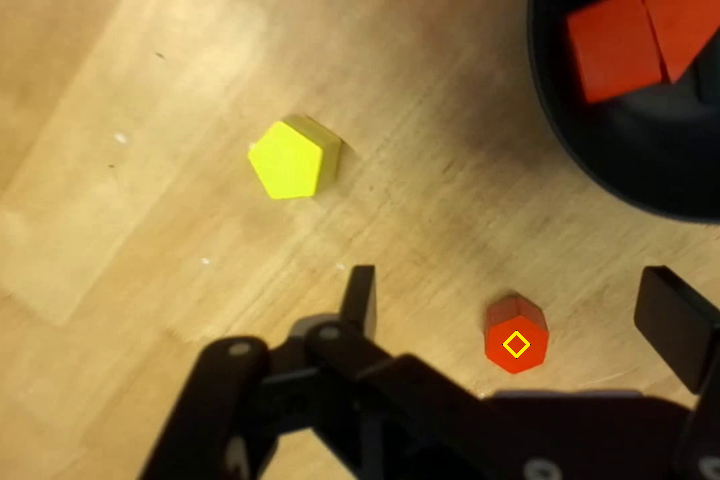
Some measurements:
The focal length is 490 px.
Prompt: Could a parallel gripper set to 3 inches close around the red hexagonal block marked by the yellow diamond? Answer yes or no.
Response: Yes

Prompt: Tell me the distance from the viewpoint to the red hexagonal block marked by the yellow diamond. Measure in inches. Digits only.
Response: 11.2

